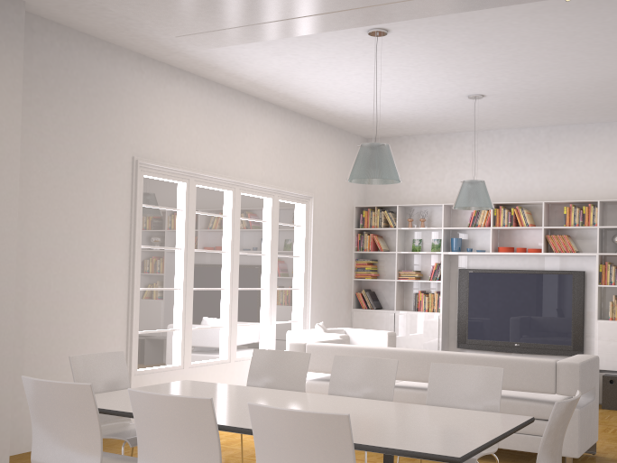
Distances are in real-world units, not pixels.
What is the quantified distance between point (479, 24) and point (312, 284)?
4756 millimetres

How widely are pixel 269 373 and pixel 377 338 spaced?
12.7 feet

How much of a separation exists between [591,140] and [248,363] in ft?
17.0

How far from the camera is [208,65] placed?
792 centimetres

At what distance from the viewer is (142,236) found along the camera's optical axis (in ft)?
25.1

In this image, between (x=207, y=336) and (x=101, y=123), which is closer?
(x=101, y=123)

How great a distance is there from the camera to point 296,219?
10.1m

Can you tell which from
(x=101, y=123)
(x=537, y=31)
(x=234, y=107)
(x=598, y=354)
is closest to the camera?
(x=537, y=31)

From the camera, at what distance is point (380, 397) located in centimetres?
516

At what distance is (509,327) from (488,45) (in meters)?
4.57

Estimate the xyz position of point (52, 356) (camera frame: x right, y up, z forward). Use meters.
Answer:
(-2.11, -1.03, 6.62)

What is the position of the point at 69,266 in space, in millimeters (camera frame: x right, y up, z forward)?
(-2019, -298, 6786)

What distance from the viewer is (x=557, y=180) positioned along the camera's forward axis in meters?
10.3

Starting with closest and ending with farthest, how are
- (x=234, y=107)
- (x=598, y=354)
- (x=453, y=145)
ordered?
(x=234, y=107) < (x=598, y=354) < (x=453, y=145)

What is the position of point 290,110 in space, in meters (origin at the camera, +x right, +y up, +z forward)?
(-0.22, 1.49, 9.91)

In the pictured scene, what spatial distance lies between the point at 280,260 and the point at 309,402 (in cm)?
516

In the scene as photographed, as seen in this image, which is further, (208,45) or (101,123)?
(101,123)

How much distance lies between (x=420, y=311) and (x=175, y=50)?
5174 mm

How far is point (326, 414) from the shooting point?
3096mm

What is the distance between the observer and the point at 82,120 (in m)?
6.94

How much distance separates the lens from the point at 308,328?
10205 millimetres

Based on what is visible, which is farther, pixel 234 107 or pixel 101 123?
pixel 234 107

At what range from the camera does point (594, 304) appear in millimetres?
9925
